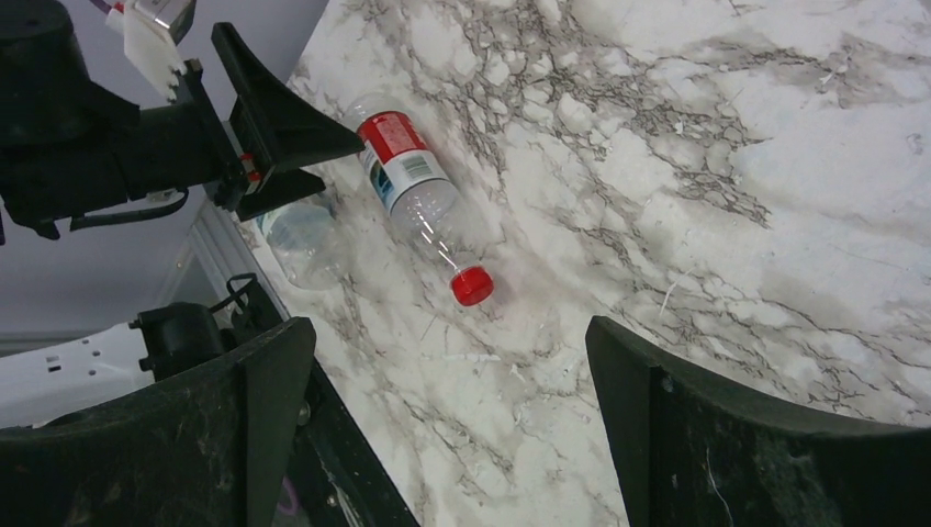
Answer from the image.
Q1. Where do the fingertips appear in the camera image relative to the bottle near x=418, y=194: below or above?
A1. Below

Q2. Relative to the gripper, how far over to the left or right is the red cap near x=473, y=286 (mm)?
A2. Right 12 mm

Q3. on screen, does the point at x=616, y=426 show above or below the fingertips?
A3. Below

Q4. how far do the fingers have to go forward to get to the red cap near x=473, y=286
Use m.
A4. About 0.146 m

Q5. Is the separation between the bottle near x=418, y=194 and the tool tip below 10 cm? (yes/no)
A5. No

